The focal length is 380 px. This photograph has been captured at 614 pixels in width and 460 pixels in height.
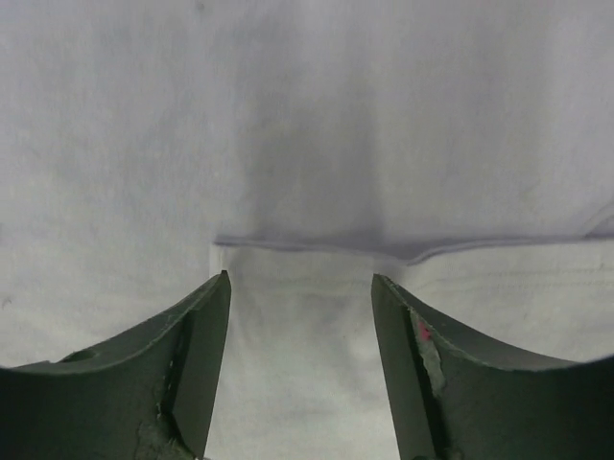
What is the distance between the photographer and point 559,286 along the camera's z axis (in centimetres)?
17.3

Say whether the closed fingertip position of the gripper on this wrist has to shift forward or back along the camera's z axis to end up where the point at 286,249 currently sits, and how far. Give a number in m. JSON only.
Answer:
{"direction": "forward", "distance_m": 0.019}

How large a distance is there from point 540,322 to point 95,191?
0.212m

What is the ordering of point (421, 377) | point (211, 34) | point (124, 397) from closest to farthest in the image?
point (124, 397)
point (421, 377)
point (211, 34)

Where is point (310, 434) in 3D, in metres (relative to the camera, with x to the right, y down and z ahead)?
(0.003, 0.101, 0.184)

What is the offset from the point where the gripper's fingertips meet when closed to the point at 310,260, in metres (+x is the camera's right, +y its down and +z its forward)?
(0.004, -0.008, 0.020)

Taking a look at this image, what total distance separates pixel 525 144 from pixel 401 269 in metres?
0.077

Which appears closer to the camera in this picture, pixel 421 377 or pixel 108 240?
pixel 421 377

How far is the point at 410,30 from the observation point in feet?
0.501

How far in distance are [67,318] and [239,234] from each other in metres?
0.089

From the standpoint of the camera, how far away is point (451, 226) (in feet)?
0.551

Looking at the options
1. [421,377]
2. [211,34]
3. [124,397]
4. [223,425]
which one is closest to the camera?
[124,397]

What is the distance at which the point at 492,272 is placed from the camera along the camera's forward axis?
0.564 feet

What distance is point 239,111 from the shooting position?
156 mm

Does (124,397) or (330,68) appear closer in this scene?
(124,397)

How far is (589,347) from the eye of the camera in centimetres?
17.9

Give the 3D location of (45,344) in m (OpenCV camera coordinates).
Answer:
(-0.120, 0.053, 0.172)

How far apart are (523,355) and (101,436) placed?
0.253ft

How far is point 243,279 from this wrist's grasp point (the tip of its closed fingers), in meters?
0.033

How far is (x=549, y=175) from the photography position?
0.542ft

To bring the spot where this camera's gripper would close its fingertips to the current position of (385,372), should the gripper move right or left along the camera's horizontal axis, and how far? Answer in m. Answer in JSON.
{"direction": "right", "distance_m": 0.030}

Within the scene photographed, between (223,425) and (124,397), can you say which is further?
(223,425)

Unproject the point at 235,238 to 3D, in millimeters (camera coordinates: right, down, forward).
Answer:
(-31, 3, 166)

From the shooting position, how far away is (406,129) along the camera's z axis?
0.524 ft

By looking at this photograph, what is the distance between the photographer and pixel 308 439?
0.184 m

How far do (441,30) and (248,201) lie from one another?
0.107 m

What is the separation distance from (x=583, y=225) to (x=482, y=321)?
0.206 feet
